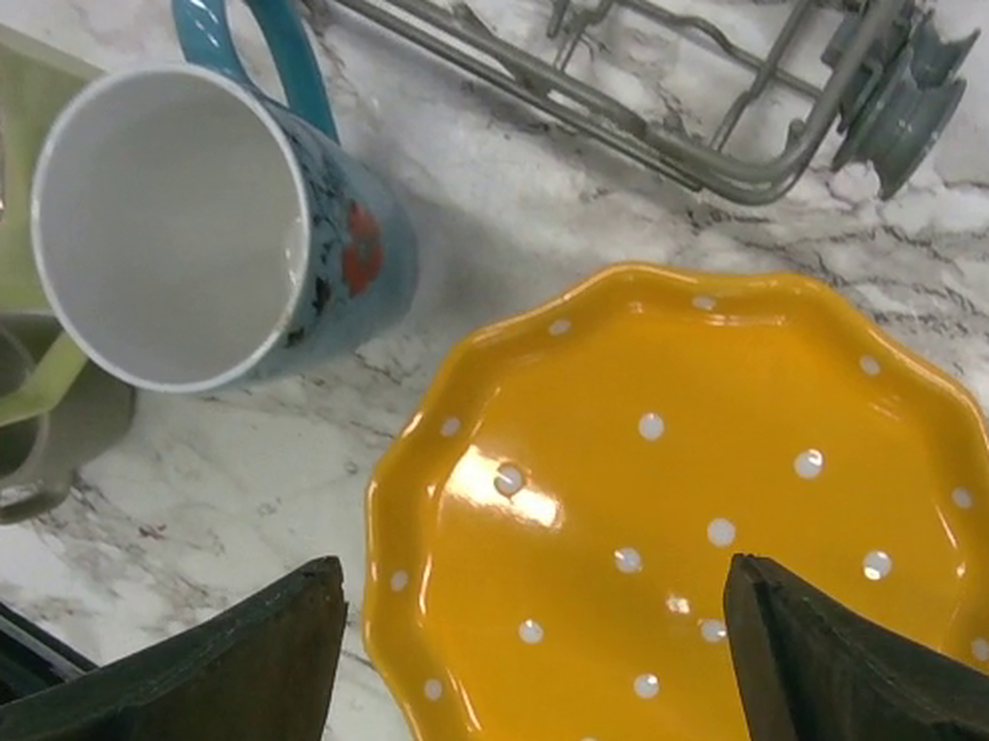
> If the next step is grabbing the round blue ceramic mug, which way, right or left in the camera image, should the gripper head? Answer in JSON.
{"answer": "left"}
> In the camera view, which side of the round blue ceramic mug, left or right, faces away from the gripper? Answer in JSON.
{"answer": "left"}
